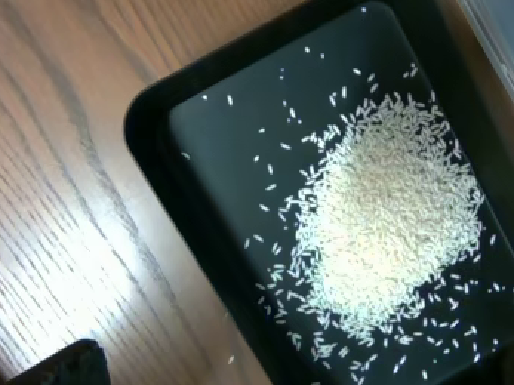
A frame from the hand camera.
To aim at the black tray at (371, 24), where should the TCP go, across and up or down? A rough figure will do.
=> right by 42mm / up by 35mm
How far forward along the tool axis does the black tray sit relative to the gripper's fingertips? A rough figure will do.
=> 245mm
